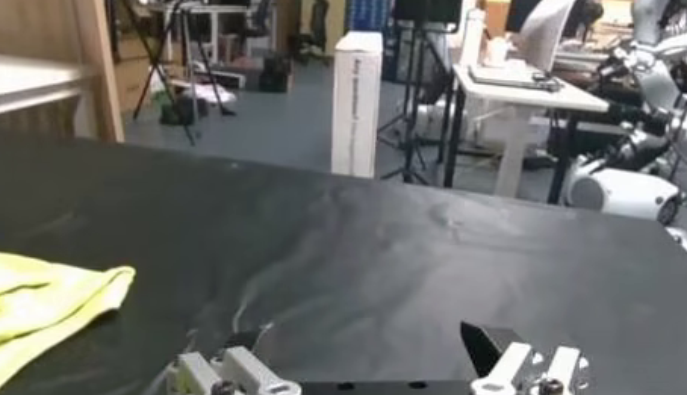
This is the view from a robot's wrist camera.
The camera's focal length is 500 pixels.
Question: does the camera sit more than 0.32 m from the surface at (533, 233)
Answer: yep

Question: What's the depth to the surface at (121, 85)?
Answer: 3.866 m, roughly.

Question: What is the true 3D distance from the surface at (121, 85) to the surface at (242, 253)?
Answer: That's roughly 3.899 m.

